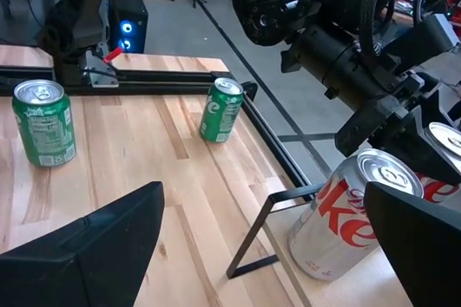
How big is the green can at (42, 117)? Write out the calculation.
True size ≈ 12.5 cm
Edge pixels: (38, 80), (49, 166)
Size in pixels = sqrt((49 - 38)^2 + (166 - 80)^2) = 87 px
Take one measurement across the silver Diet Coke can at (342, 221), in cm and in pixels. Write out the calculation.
True size ≈ 12.8 cm
Edge pixels: (301, 268), (399, 160)
Size in pixels = sqrt((399 - 301)^2 + (268 - 160)^2) = 146 px
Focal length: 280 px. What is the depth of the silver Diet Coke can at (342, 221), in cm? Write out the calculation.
Depth = focal length * true size / size in pixels = 280 * 12.8 / 146 = 24.5 cm
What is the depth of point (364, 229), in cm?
20.5
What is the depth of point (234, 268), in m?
0.37
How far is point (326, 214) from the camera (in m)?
0.22
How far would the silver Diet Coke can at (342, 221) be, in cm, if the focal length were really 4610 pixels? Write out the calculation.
Depth = focal length * true size / size in pixels = 4610 * 12.8 / 146 = 404.2 cm
